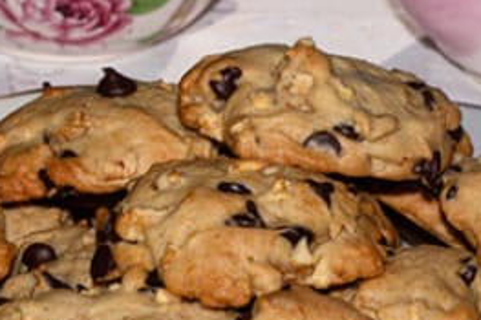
- From this vantage point, how far off is the stack of cookies located at (236, 297) in centimeters? Leave out the unit.
= 67.5
- Measure the straight-line distance from the stack of cookies located at (236, 297) to the golden brown cookie located at (322, 112). Report lengths in centimeters. Leave out the unit.
= 5.8
- Point (262, 106) is less than 100 centimetres from camera, true?
= Yes.
- In this photo, does the golden brown cookie located at (322, 112) lie less than 40 centimetres from the point the shot was taken from?
= No.
- Distance from camera to point (299, 130): does it exceed 160 centimetres?
= No.
- How far is point (443, 289) from where the picture was taken in centimeters? Leave out the unit.
= 68.8
